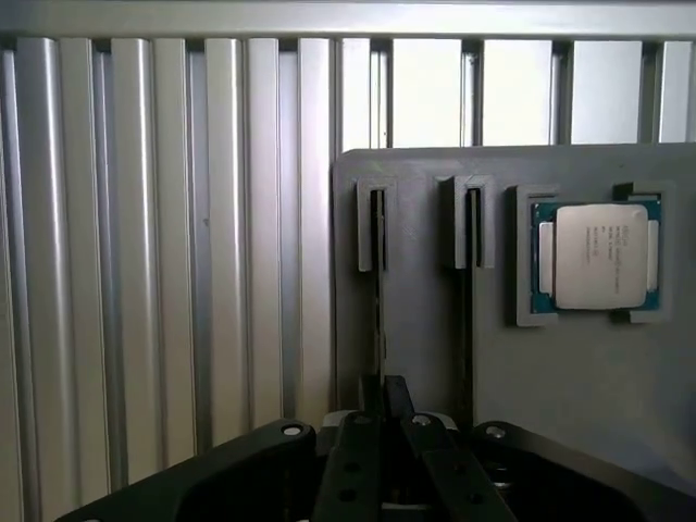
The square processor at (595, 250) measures 5 cm across.
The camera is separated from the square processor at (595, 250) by 17 cm.
